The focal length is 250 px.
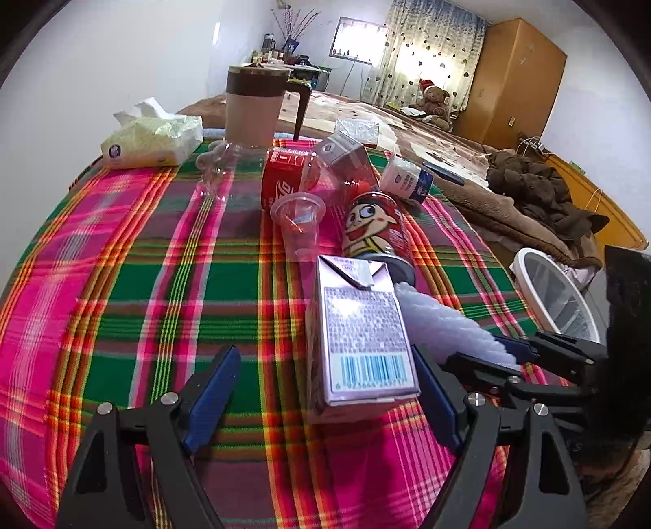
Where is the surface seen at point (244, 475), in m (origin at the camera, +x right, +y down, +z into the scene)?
(-0.036, 0.091, 0.087)

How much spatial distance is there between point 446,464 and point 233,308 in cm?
16.3

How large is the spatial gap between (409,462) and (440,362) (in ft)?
0.21

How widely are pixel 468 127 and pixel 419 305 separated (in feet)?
8.25

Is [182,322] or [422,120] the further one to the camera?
[422,120]

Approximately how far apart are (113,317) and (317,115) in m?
0.95

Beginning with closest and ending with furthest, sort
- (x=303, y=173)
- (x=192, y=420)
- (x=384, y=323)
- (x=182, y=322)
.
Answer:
1. (x=192, y=420)
2. (x=384, y=323)
3. (x=182, y=322)
4. (x=303, y=173)

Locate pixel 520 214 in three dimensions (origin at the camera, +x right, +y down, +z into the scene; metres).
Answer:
(0.618, -0.208, 0.581)

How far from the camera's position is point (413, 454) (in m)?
0.11

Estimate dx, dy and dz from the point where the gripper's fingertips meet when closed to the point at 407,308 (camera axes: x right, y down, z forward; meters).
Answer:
(0.048, -0.019, 0.005)

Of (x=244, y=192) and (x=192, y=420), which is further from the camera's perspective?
(x=244, y=192)

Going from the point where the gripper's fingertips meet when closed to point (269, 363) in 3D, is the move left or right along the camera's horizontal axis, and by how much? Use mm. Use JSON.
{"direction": "left", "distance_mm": 29}

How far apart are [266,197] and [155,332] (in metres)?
0.13

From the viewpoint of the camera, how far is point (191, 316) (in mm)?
139

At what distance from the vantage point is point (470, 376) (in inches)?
4.81

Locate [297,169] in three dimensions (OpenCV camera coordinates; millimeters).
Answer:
(-19, -88, 183)

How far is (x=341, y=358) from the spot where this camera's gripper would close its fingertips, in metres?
0.04

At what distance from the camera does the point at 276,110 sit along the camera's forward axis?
0.28 metres

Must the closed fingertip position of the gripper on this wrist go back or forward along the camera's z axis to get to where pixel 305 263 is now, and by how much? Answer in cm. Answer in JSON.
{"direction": "forward", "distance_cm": 5.9}

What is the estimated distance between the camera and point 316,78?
1.72 metres

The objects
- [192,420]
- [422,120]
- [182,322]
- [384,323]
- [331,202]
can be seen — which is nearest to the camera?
[192,420]

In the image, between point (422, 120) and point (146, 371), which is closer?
point (146, 371)

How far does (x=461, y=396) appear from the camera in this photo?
0.234ft

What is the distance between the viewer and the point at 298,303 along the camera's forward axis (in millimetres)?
163

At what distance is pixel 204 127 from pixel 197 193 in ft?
1.51

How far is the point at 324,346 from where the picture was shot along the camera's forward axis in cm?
8.9

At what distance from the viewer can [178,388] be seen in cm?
10.8
